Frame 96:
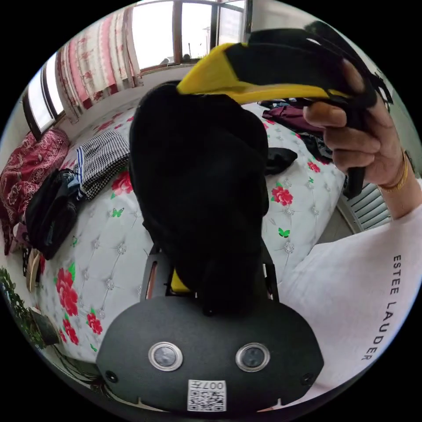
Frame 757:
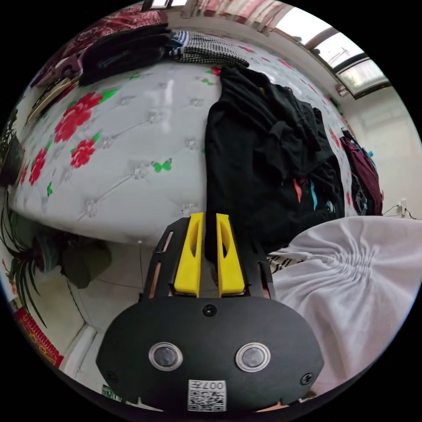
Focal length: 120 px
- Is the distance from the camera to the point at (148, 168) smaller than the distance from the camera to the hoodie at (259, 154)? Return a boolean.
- true
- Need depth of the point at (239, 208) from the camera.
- 21.1cm, roughly.
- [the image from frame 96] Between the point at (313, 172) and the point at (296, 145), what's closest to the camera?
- The point at (313, 172), by the look of it.
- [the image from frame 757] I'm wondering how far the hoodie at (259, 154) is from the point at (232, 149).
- They're about 6.4cm apart.
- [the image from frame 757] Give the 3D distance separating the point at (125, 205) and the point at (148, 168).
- The distance is about 7.6cm.
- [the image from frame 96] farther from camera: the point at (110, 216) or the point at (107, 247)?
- The point at (110, 216) is the farther one.
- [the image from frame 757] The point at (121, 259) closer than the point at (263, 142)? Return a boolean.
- false
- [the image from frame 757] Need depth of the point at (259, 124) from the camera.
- Its depth is about 23.6cm.
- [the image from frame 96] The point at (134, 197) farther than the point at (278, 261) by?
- by 8.2cm
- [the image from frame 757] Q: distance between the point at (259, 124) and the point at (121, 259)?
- About 123.0cm, straight-line.
